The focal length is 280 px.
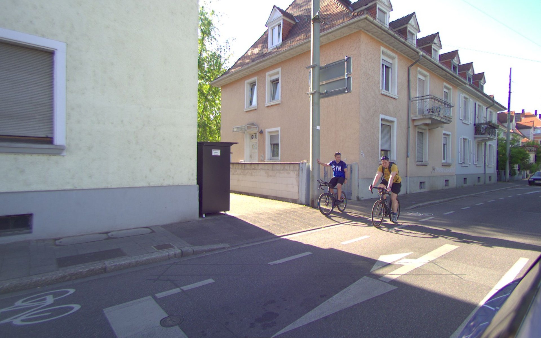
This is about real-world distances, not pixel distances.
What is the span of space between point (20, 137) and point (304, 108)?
38.3 feet

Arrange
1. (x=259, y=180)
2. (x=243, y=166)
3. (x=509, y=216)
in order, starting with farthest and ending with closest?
(x=243, y=166) → (x=259, y=180) → (x=509, y=216)

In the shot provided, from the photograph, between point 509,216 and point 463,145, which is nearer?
point 509,216

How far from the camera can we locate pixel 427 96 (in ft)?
48.6

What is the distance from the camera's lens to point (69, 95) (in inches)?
215

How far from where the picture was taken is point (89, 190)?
565 cm

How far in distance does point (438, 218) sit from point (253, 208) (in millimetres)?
5578

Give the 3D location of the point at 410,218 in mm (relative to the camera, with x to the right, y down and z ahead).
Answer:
(4317, 1515, 8412)

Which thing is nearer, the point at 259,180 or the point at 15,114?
the point at 15,114

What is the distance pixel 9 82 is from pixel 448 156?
22.9 m

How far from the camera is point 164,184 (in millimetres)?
6655

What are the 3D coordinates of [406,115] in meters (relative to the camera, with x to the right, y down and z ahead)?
(7.44, -2.57, 14.91)

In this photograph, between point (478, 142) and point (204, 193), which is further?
point (478, 142)

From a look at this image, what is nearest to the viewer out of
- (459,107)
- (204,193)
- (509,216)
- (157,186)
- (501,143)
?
(157,186)

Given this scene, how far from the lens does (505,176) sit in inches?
1227

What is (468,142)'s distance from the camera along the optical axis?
22.4 m

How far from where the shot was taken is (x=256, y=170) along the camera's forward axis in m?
12.1

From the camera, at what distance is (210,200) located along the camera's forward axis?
7.45m

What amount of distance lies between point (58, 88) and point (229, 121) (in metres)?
14.9

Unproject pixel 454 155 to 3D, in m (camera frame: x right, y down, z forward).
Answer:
(13.39, -0.73, 19.94)

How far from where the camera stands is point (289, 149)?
15.4 metres

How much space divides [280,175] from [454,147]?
1575 cm

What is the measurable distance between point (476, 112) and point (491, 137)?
335 centimetres
